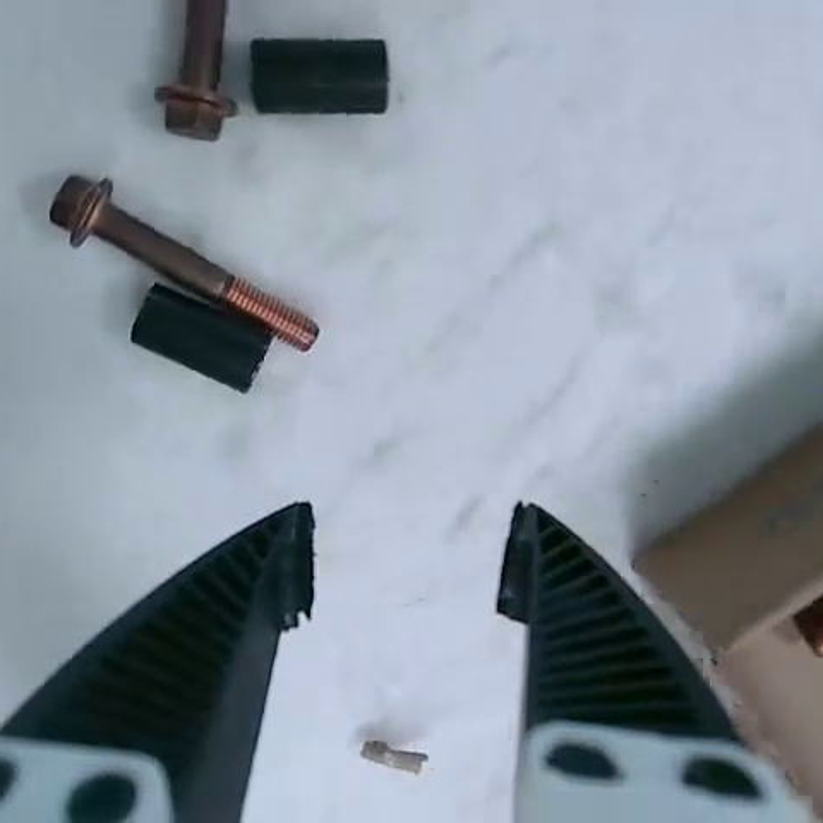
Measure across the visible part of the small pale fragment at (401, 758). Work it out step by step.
Actual size ~ 2.0 cm
Edges: (360, 747), (424, 765)
Size in the image = sqrt((424 - 360)**2 + (765 - 747)**2) = 66 px
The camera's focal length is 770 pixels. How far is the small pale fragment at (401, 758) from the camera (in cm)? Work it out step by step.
Depth = focal length * actual size / size in the image = 770 * 2.0 / 66 = 23.3 cm
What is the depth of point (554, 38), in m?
0.204
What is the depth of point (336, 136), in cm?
20.7
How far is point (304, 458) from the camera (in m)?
0.222
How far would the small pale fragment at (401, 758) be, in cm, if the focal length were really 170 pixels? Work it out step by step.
Depth = focal length * actual size / size in the image = 170 * 2.0 / 66 = 5.2 cm
